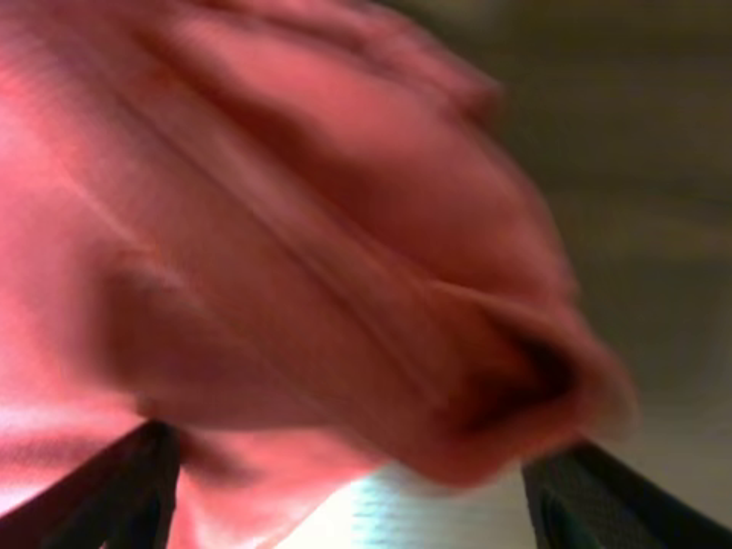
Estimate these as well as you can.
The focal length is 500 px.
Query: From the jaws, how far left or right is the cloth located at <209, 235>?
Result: 2.9 centimetres left.
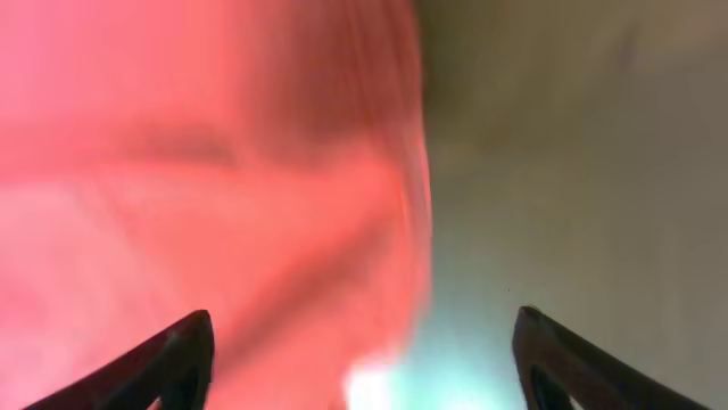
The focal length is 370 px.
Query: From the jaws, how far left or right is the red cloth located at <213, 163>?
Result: 7.9 centimetres left.
